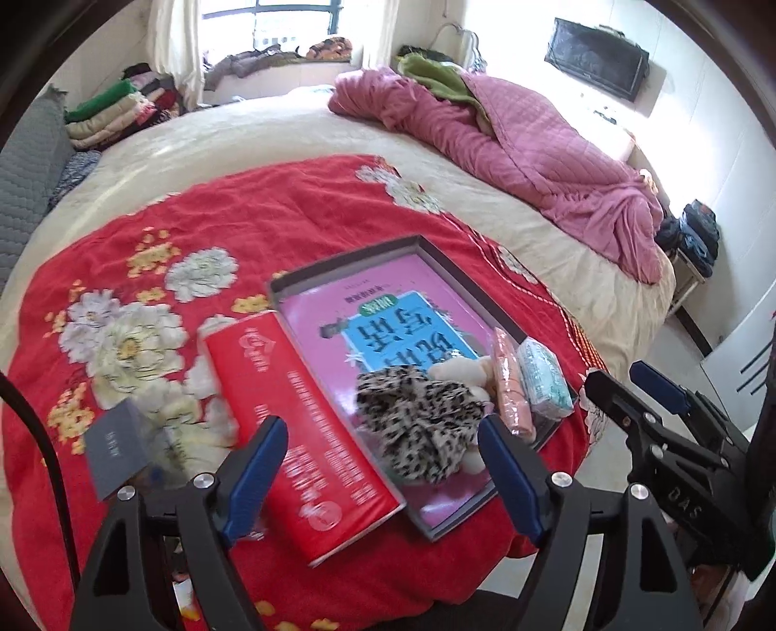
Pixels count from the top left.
Depth-wise, which is further back, the red tissue box or the leopard-print cloth?
The leopard-print cloth, by depth.
What's the actual width across the leopard-print cloth?
Best guess: 85 millimetres.
